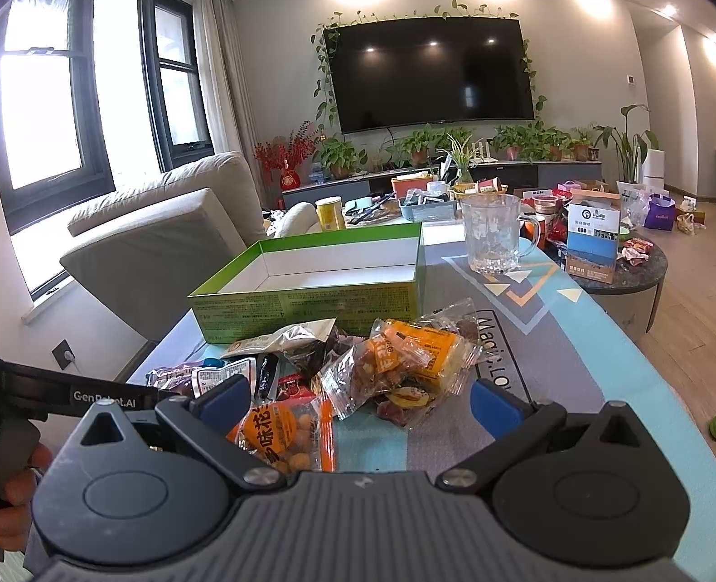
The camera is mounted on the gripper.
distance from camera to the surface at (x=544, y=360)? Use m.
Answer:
0.261 metres
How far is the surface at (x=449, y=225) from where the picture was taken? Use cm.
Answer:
93.9 centimetres
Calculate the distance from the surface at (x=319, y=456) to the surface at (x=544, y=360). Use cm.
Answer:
20.5 centimetres
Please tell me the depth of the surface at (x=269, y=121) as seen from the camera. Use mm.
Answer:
2325 millimetres
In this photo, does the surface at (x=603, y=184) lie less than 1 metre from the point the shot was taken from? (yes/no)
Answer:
No
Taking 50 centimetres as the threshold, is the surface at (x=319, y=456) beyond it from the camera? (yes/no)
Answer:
No
